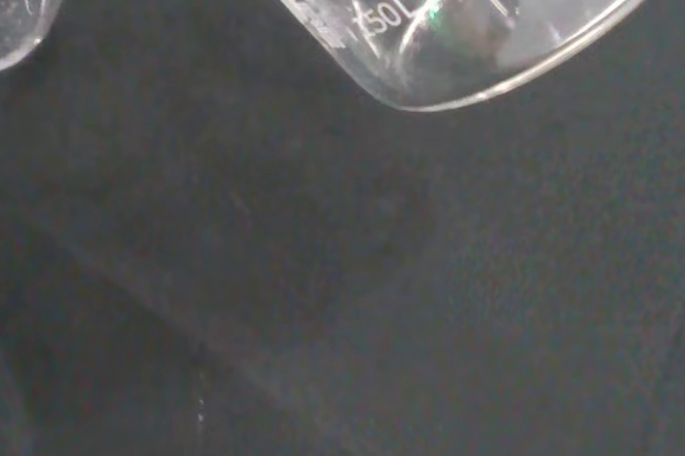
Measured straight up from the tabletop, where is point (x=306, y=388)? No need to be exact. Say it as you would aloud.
zero centimetres
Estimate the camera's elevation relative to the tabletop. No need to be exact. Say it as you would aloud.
twenty-six centimetres
